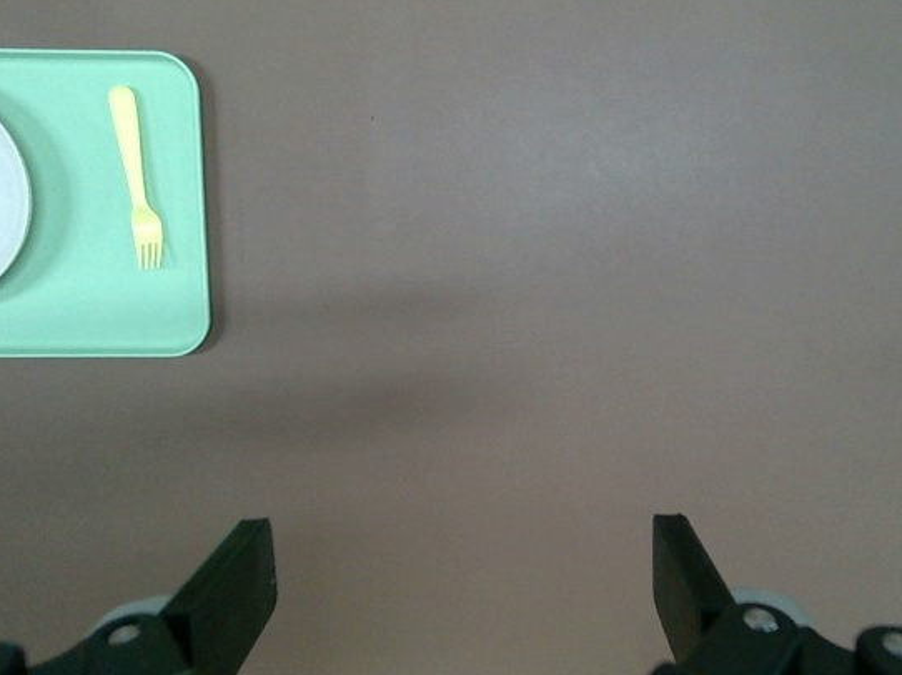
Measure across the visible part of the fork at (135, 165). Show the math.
True size ~ 16.0 cm
Edges: (121, 85), (154, 268)
Size in the image = sqrt((154 - 121)**2 + (268 - 85)**2) = 186 px
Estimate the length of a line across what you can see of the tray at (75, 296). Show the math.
True size ~ 26.7 cm
Edges: (89, 52), (89, 354)
Size in the image = 354 - 52 = 302 px
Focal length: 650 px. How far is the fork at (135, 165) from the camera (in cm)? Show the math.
Distance = focal length * true size / size in the image = 650 * 16.0 / 186 = 55.9 cm
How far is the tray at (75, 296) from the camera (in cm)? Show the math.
Distance = focal length * true size / size in the image = 650 * 26.7 / 302 = 57.5 cm
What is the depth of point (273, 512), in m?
0.606
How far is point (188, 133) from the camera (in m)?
0.560
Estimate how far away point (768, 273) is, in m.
0.591
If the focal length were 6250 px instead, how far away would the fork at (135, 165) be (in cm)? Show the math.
Distance = focal length * true size / size in the image = 6250 * 16.0 / 186 = 537.6 cm
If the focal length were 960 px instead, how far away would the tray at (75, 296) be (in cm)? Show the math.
Distance = focal length * true size / size in the image = 960 * 26.7 / 302 = 84.9 cm
